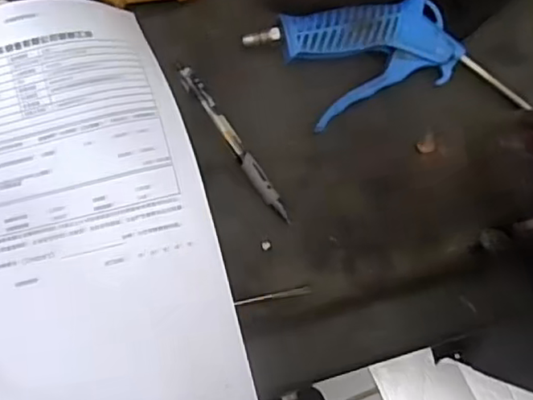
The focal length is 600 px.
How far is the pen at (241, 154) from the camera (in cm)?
43.5
